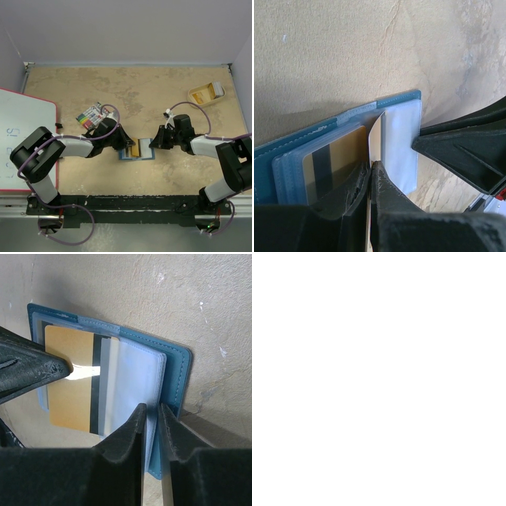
Q1. From the fingertips, how far forward (along the gripper axis) is the thin orange-gold plastic credit card near (69, 401)? I need it in cm. Answer in JSON.
A1. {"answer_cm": 2.2}

Q2. Say whether the floppy teal-blue bifold card holder near (183, 369) is less than 2.2 cm from the pincer tips. Answer in JSON.
A2. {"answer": false}

Q3. I need to line up with the thin orange-gold plastic credit card near (69, 401). How far sideways? I need it in cm. Answer in JSON. Use signs: + is right.
A3. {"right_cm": -6.7}

